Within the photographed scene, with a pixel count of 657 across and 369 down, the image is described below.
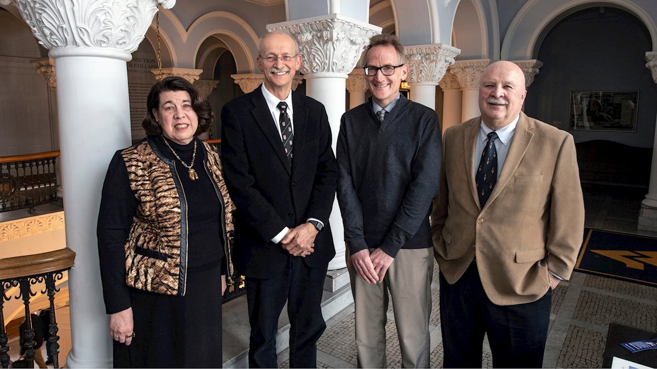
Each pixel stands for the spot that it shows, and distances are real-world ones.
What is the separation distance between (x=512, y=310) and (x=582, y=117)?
10.1 meters

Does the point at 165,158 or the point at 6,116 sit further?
the point at 6,116

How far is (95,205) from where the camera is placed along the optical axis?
6.79 feet

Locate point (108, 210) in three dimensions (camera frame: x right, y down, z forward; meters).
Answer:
(-0.87, 0.10, 1.73)

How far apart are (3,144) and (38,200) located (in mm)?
3820

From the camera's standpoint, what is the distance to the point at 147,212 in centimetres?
178

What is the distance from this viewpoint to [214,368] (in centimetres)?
203

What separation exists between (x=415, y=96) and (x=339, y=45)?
234cm

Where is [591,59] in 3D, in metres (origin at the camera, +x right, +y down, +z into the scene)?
(6.10, -2.89, 10.12)

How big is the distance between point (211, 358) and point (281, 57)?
4.63ft

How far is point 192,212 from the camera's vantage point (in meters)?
1.82

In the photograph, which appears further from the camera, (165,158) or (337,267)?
(337,267)

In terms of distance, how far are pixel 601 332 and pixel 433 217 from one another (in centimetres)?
221

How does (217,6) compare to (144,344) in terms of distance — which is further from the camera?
(217,6)

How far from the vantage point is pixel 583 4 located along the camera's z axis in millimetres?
7914

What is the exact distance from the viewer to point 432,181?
1.99m

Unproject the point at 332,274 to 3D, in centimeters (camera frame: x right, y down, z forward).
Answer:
(3, 75, 362)

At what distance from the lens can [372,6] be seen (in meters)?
9.98

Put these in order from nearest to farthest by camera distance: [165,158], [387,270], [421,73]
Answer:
[165,158]
[387,270]
[421,73]

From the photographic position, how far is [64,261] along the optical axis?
6.76 ft

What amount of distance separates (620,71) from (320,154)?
10.3m

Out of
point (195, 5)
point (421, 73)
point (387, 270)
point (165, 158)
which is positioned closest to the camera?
point (165, 158)

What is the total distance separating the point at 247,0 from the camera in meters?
10.4
